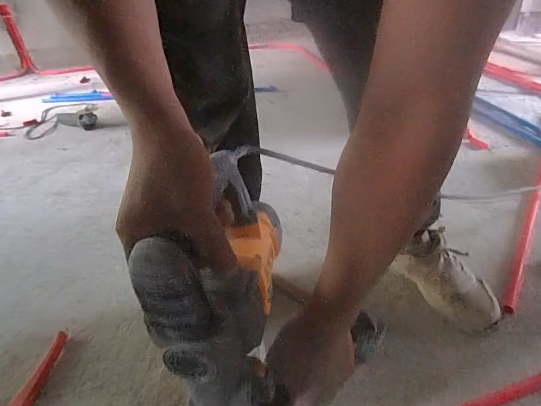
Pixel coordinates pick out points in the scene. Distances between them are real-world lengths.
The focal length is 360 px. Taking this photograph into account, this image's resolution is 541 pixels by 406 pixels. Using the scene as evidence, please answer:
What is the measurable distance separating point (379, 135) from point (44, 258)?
997 millimetres

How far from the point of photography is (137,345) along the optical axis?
721 millimetres

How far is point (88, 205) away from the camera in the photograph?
116.1cm

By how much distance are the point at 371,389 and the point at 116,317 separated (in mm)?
536

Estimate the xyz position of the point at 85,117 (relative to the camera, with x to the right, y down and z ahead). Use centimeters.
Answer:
(-77.2, -36.2, 155.8)

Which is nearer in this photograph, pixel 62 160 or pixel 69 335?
pixel 69 335

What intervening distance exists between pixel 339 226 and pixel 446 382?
43.6 centimetres

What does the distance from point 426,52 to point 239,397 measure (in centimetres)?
33.3

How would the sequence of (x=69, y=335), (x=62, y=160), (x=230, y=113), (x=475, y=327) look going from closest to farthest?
(x=230, y=113)
(x=475, y=327)
(x=69, y=335)
(x=62, y=160)

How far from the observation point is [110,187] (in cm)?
123.0

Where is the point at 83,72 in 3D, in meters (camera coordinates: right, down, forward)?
(-1.262, -0.891, 2.522)

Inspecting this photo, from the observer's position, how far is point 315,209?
3.415 ft

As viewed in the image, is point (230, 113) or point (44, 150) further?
point (44, 150)

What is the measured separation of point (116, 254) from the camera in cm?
93.7

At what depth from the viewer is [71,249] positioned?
1.01 m

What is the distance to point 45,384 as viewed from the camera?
0.68 m

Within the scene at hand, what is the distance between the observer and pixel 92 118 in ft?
5.17

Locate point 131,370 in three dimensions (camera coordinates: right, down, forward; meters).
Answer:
(-0.257, 0.311, 0.685)

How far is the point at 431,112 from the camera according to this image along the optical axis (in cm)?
25.5

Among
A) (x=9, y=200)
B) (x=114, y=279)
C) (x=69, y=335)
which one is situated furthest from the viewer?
(x=9, y=200)

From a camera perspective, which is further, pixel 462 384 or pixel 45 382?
pixel 45 382

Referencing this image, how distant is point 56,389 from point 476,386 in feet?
2.40

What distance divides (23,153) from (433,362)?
1687 mm
